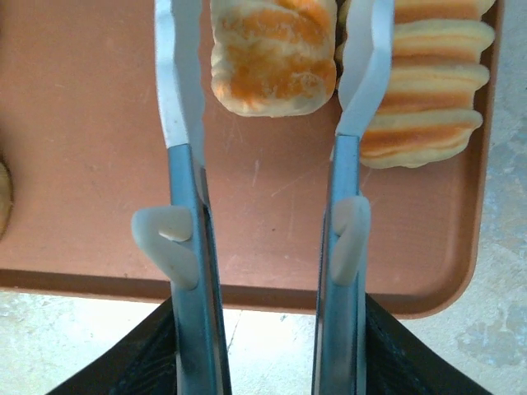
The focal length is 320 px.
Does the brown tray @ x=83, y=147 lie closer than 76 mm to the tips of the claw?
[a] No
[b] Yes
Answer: [a]
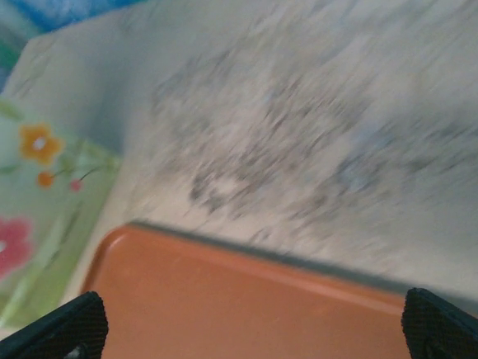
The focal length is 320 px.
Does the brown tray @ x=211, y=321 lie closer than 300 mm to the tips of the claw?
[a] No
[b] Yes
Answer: [b]
